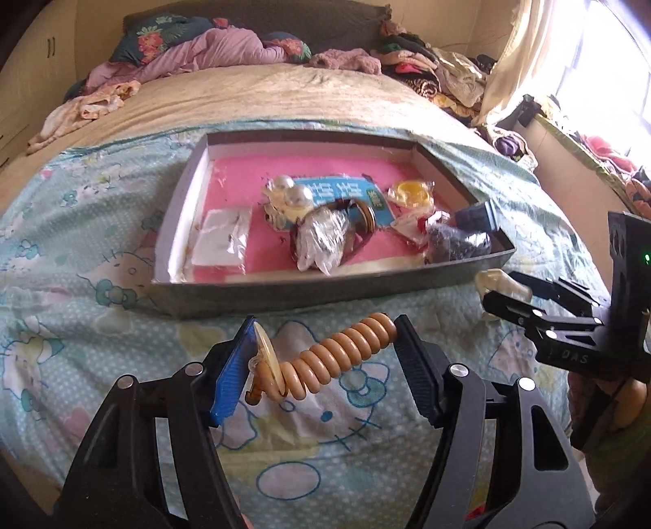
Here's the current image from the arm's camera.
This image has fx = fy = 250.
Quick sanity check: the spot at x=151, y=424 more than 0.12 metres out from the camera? no
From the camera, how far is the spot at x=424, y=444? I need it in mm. 118 millimetres
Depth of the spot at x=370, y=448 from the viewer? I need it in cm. 11.7 centimetres
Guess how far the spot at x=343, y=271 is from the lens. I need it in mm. 190 millimetres
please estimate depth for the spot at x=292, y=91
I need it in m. 0.568 metres
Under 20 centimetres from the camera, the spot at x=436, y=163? no
